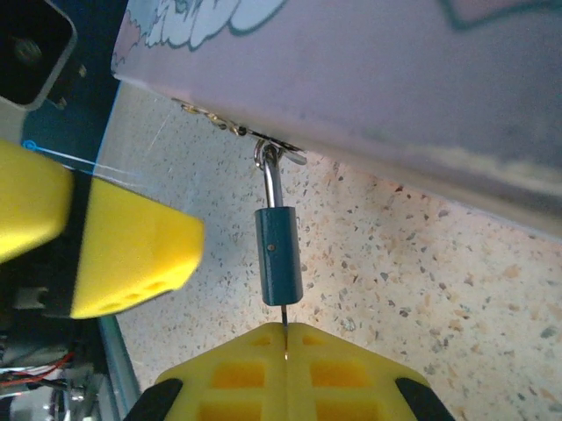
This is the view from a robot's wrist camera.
Report the depth value at the padlock at (279, 254). -> 84 mm.
For pixel (7, 264) and the speckled table at (439, 281), how much farther from the camera is the first? -> It's 39 mm farther away.
What's the z-distance of pixel (147, 272) from the camera? -> The depth is 121 mm.
From the camera's point of view, is pixel (18, 181) more than 41 mm away? Return a boolean. -> True
Next: pixel (174, 229) or pixel (243, 393), which is closer to the camera? -> Pixel (243, 393).
